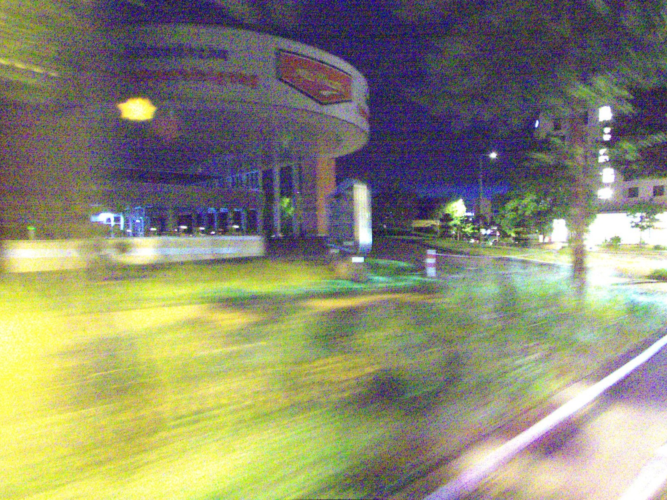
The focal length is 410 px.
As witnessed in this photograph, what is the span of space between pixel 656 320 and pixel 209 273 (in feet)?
33.3

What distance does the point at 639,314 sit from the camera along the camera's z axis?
7322 mm

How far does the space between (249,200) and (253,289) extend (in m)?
54.2

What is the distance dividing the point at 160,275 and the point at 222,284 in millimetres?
2139

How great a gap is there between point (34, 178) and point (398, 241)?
2919 centimetres

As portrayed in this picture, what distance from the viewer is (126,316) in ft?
21.9

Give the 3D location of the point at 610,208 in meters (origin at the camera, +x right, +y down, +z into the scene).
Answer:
(39.22, -5.70, 58.21)

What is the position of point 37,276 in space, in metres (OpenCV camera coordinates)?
(-7.13, 0.62, 10.05)

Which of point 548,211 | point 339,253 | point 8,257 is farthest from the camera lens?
point 548,211

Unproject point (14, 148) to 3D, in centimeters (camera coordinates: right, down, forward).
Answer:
(-2400, -737, 3130)

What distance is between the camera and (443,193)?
73971 mm

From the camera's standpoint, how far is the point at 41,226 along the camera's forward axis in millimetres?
32605

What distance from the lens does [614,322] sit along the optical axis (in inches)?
251

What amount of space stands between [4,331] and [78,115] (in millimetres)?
4623

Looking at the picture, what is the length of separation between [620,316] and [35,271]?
13.7 m

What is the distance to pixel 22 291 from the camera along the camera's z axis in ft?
26.7

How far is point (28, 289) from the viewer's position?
835cm

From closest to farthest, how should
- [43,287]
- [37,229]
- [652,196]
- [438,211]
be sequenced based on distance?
[43,287], [37,229], [652,196], [438,211]

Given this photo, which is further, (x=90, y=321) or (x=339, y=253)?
(x=339, y=253)

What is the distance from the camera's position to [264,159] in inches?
2176

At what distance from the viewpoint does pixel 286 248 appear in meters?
26.8

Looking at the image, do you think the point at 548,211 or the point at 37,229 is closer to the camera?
the point at 37,229

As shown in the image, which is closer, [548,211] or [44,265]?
[44,265]
